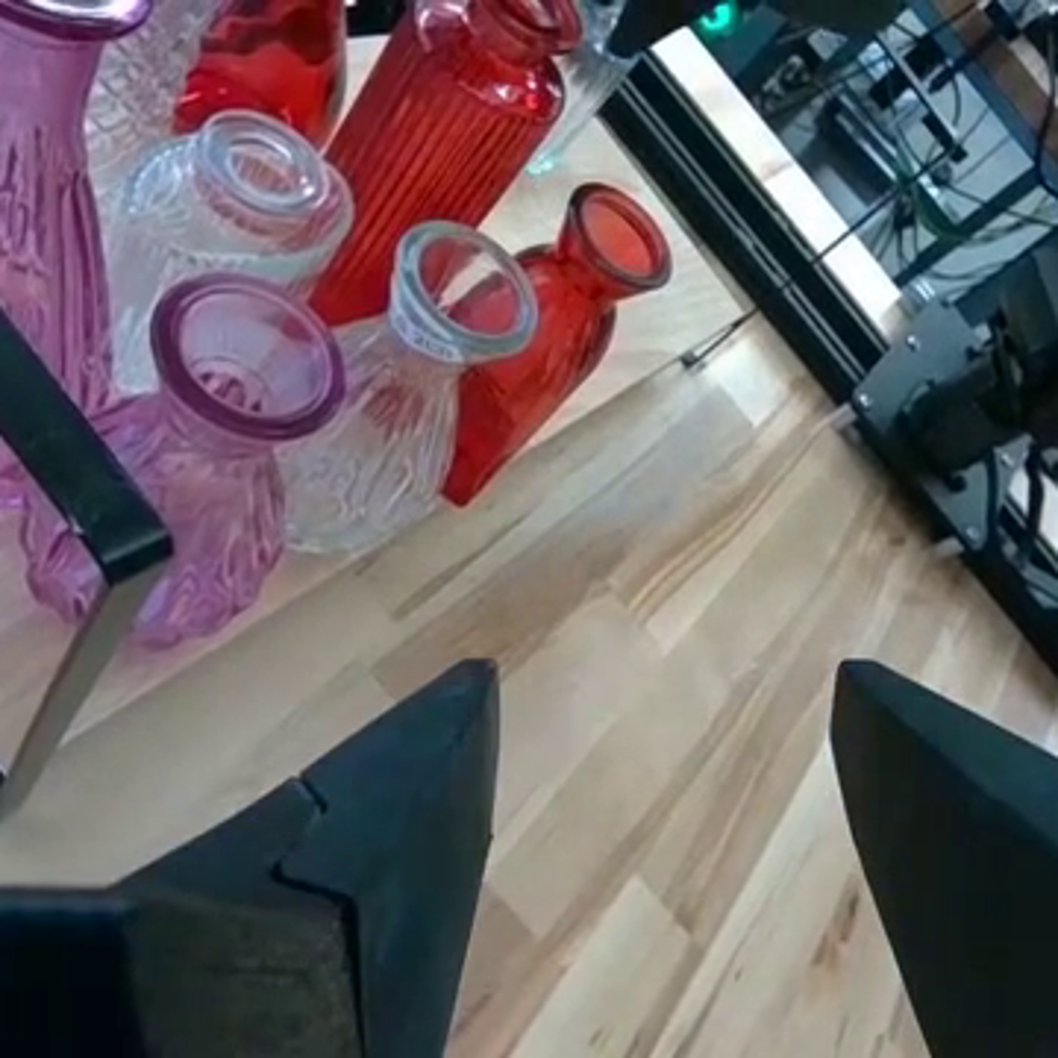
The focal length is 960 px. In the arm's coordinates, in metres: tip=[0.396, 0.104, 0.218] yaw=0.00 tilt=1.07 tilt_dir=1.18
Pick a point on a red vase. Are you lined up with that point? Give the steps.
Red vase: pixel (454, 113)
Going straight down, the gripper lands at: (171, 987)
Error right in the image ≈ -0.011 m (measured in the arm's xy plane; from this camera angle, the point appears right of the landing spot)
Error up in the image ≈ 0.205 m
Image right, in the arm's axes = (cos(yaw), sin(yaw)) = (cos(0.00), sin(0.00)) = (1.000, 0.000)
Image up, in the arm's axes = (-sin(yaw), cos(yaw)) = (0.000, 1.000)
Move = error right × image right + error up × image up = -0.011 × (1.000, 0.000) + 0.205 × (0.000, 1.000) = (-0.011, 0.205) m
Target = tip + move = (0.396, 0.104) + (-0.011, 0.205) = (0.385, 0.309) m
Distance to move = √((-0.011)² + 0.205²) = 0.205 m
Lined up (within 0.02 m)? 0.205 ≥ 0.02, so no
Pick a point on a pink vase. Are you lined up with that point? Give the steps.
Pink vase: pixel (251, 368)
Going straight down, the gripper lands at: (171, 987)
Error right in the image ≈ -0.046 m (measured in the arm's xy plane; from this camera angle, the point appears right of the landing spot)
Error up in the image ≈ 0.083 m
Image right, in the arm's axes = (cos(yaw), sin(yaw)) = (cos(0.00), sin(0.00)) = (1.000, 0.000)
Image up, in the arm's axes = (-sin(yaw), cos(yaw)) = (0.000, 1.000)
Move = error right × image right + error up × image up = -0.046 × (1.000, 0.000) + 0.083 × (0.000, 1.000) = (-0.046, 0.083) m
Target = tip + move = (0.396, 0.104) + (-0.046, 0.083) = (0.350, 0.187) m
Distance to move = √((-0.046)² + 0.083²) = 0.095 m
Lined up (within 0.02 m)? 0.095 ≥ 0.02, so no
